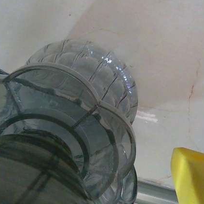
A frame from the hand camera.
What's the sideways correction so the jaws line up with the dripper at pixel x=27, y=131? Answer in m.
Roughly 0.040 m to the left for the dripper at pixel x=27, y=131.
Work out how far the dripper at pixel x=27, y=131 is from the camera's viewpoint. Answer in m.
Its depth is about 0.090 m.
